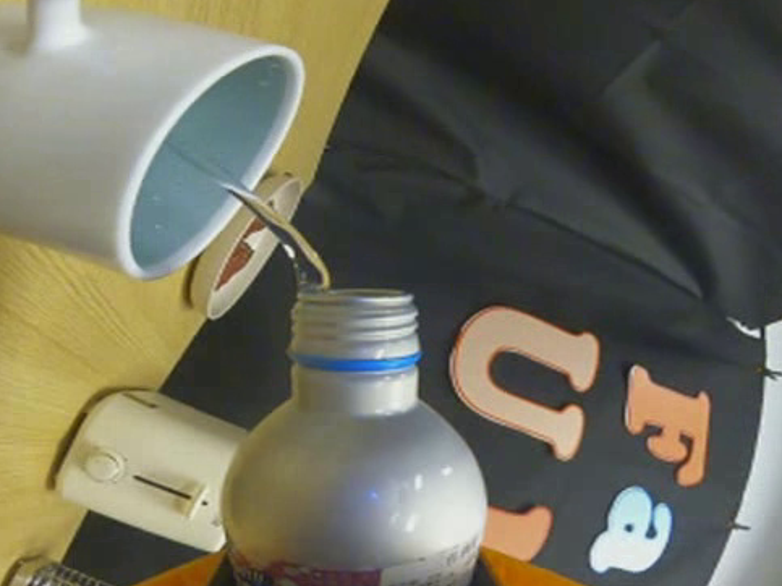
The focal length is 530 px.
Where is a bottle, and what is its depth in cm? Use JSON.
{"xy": [357, 504], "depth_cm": 10.1}
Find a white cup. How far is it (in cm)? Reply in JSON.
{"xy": [60, 123], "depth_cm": 7.2}
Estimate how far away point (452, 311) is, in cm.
84.9
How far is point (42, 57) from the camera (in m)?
0.07
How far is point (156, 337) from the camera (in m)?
0.51
